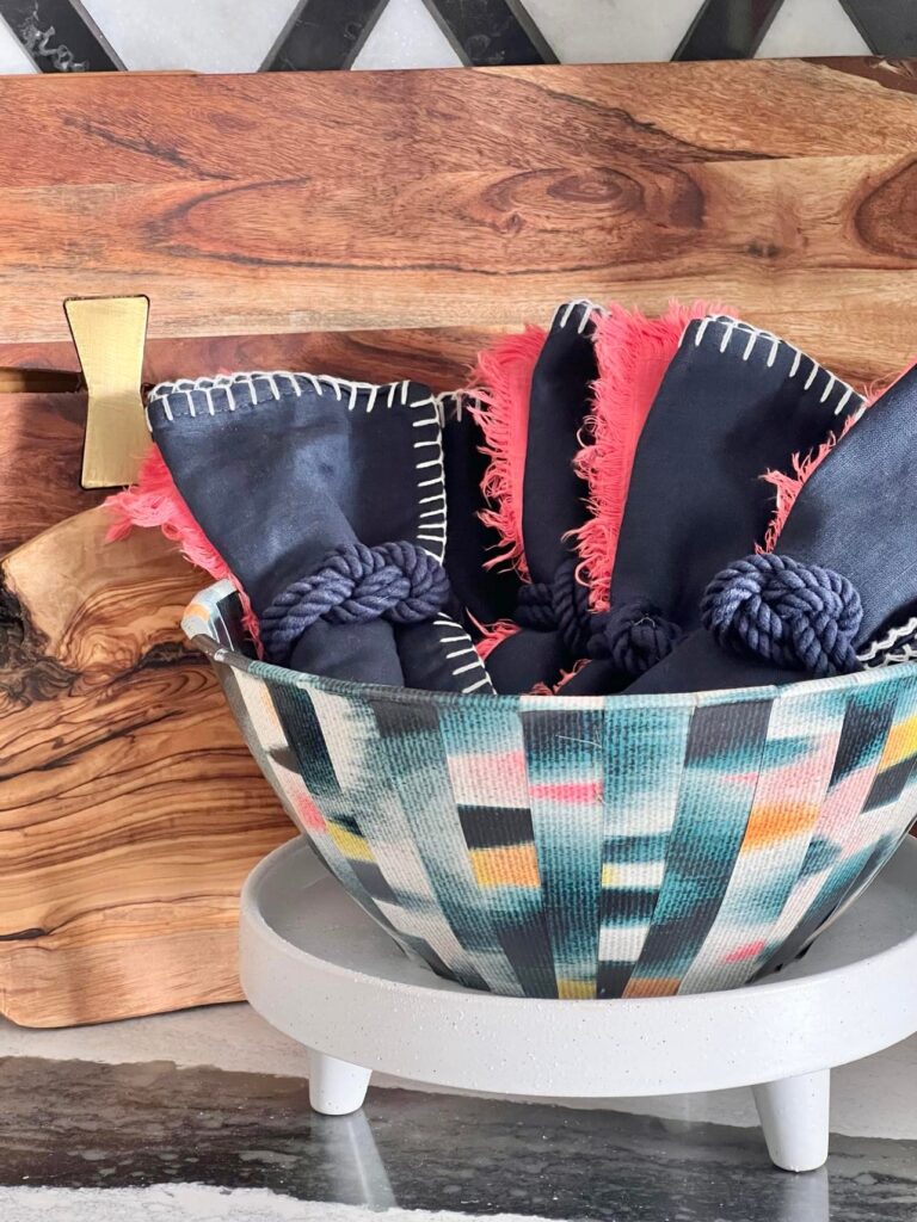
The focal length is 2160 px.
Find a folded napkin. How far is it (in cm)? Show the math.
Position in the image: (543, 495)
Edges: (528, 690), (565, 304)
Size in pixels = sqrt((565 - 528)^2 + (690 - 304)^2) = 388 px
Actual size: about 13.5 cm
Distance = focal length * actual size / size in pixels = 2160 * 13.5 / 388 = 75.2 cm
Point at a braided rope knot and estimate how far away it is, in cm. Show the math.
Position in the image: (356, 592)
Edges: (260, 623), (442, 567)
Size in pixels = sqrt((442 - 260)^2 + (623 - 567)^2) = 190 px
Actual size: about 6.2 cm
Distance = focal length * actual size / size in pixels = 2160 * 6.2 / 190 = 70.5 cm
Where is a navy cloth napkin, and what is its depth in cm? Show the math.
Position in the image: (707, 485)
Edges: (604, 690), (776, 338)
Size in pixels = sqrt((776 - 604)^2 + (690 - 338)^2) = 392 px
Actual size: about 13.0 cm
Distance = focal length * actual size / size in pixels = 2160 * 13.0 / 392 = 71.6 cm
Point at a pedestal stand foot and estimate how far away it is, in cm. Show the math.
Position in the image: (795, 1119)
Edges: (795, 1078), (797, 1170)
Size in pixels = sqrt((797 - 795)^2 + (1170 - 1078)^2) = 92 px
Actual size: about 2.9 cm
Distance = focal length * actual size / size in pixels = 2160 * 2.9 / 92 = 68.1 cm
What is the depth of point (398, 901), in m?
0.653
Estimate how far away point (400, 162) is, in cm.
81.5
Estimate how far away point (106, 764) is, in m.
0.811
